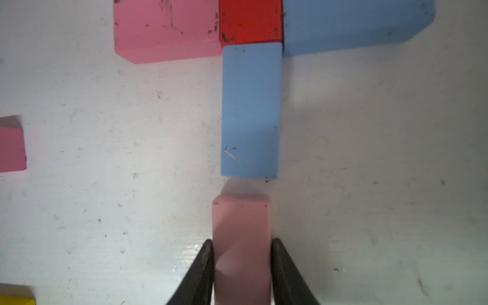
Teleop check — nudging the hand 5.5 centimeters forward, would it still be short of the red block located at (250,21)? (Y/N) N
How far apart sideways are the gripper tips and the upright light blue block located at (250,110), and in what direction? Right 0.3 centimeters
What's the straight-line gap from fingertip to the pink block located at (241,225)? 2.1 centimeters
How far ahead of the fingertips is the upright light blue block located at (250,110), measured along the gripper's pointing direction? 2.0 centimeters
